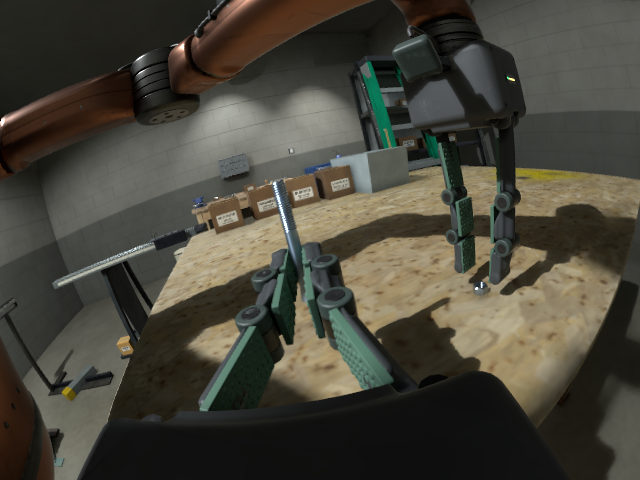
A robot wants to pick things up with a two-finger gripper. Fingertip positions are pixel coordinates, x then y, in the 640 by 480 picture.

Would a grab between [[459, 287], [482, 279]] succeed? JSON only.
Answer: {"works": false, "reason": "misses"}

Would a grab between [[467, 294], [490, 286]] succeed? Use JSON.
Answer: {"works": true}

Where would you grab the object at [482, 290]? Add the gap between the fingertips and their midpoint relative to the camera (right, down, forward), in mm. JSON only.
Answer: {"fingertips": [[462, 290], [497, 291]], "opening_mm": 38, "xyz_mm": [162, 52, 231]}

